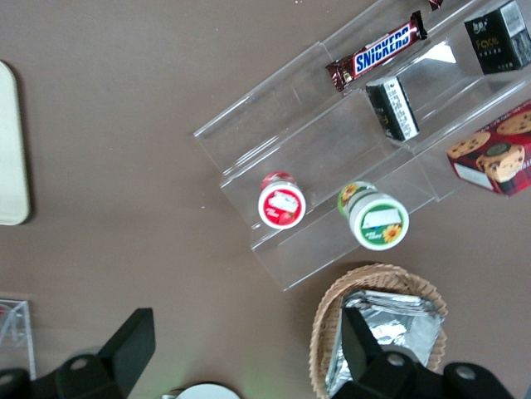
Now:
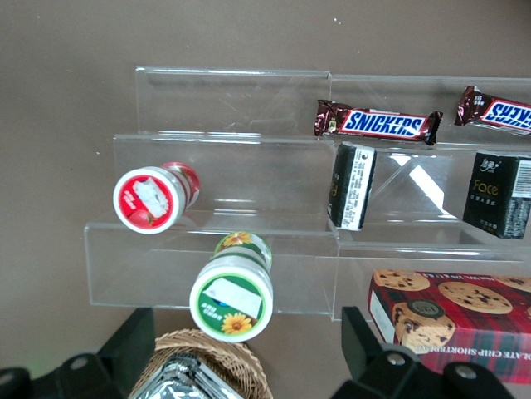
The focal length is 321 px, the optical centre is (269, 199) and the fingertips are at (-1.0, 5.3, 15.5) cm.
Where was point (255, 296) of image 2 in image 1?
[392, 210]
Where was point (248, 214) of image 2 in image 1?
[337, 174]
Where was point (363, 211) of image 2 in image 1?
[414, 119]
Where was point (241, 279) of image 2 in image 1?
[378, 206]
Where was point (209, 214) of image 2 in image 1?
[310, 192]
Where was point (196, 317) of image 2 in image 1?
[367, 244]
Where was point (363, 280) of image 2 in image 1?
[442, 162]
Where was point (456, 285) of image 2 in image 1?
[508, 122]
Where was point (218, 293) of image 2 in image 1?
[371, 222]
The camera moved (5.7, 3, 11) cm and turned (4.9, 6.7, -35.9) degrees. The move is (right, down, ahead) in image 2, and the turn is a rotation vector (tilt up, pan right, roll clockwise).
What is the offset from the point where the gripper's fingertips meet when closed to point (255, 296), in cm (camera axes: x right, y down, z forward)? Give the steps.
Same point in image 1: (392, 210)
Lens distortion: small
With the camera's turn undone = (392, 210) rotated by (-4.9, -6.7, 35.9) degrees = (317, 293)
Disparity in x = 317 - 255 = 62 px
Pixels from centre = 317 - 269 = 48 px
Depth = (focal length * move right - pixels from centre * move ahead) / disparity = (321 * 5.7 - 48 * 11) / 62 = (1829.7 - 528) / 62 = 1301.7 / 62 = 21.0 cm
Right of the camera = (x - centre x) * depth / focal length = (255 - 269) * 21.0 / 321 = -0.9 cm
Down from the camera = (y - centre y) * depth / focal length = (296 - 199) * 21.0 / 321 = 6.3 cm
Offset = (right, down, depth) - fingertips = (-0.9, 6.3, 21.0) - (-1.0, 5.3, 15.5) = (0.1, 1.0, 5.5) cm
Between the fingers? no
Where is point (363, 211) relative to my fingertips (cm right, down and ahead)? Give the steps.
Same point in image 1: (414, 119)
Lens distortion: small
With the camera's turn undone = (414, 119) rotated by (-4.9, -6.7, 35.9) degrees = (382, 232)
Disparity in y = 232 - 211 = 21 px
Pixels from centre = 232 - 199 = 33 px
Depth = (focal length * move down - pixels from centre * move ahead) / disparity = (321 * 3 - 33 * 11) / 21 = (963 - 363) / 21 = 600 / 21 = 28.6 cm
Right of the camera = (x - centre x) * depth / focal length = (363 - 269) * 28.6 / 321 = 8.4 cm
Down from the camera = (y - centre y) * depth / focal length = (211 - 199) * 28.6 / 321 = 1.1 cm
Offset = (right, down, depth) - fingertips = (8.4, 1.1, 28.6) - (-1.0, 5.3, 15.5) = (9.4, -4.2, 13.1) cm
Between the fingers? no
